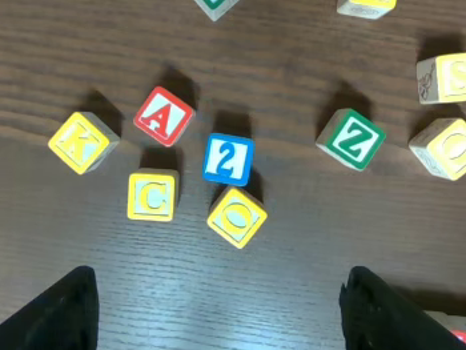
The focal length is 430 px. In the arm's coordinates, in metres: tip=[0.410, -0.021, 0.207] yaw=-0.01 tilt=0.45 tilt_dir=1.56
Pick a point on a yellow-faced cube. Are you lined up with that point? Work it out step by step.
Yellow-faced cube: pixel (237, 213)
Spot straight below the gripper: (214, 183)
Error right in the picture ≈ 0.015 m
Error up in the picture ≈ -0.016 m
Picture right, in the arm's axes = (cos(yaw), sin(yaw)) = (cos(-0.01), sin(-0.01)) = (1.000, -0.010)
Picture up, in the arm's axes = (-sin(yaw), cos(yaw)) = (0.010, 1.000)
Move = error right × picture right + error up × picture up = 0.015 × (1.000, -0.010) + (-0.016) × (0.010, 1.000) = (0.015, -0.016) m
Goal = tip + move = (0.410, -0.021) + (0.015, -0.016) = (0.425, -0.037) m
Length of the move = √(0.015² + (-0.016)²) = 0.022 m
Lined up (within 0.02 m)? 0.022 ≥ 0.02, so no
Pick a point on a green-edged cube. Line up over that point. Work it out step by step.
Green-edged cube: pixel (350, 139)
Spot straight below the gripper: (214, 183)
Error right in the picture ≈ 0.087 m
Error up in the picture ≈ 0.033 m
Picture right, in the arm's axes = (cos(yaw), sin(yaw)) = (cos(-0.01), sin(-0.01)) = (1.000, -0.010)
Picture up, in the arm's axes = (-sin(yaw), cos(yaw)) = (0.010, 1.000)
Move = error right × picture right + error up × picture up = 0.087 × (1.000, -0.010) + 0.033 × (0.010, 1.000) = (0.087, 0.032) m
Goal = tip + move = (0.410, -0.021) + (0.087, 0.032) = (0.497, 0.011) m
Length of the move = √(0.087² + 0.032²) = 0.093 m
Lined up before the move (within 0.02 m)? 0.093 ≥ 0.02, so no
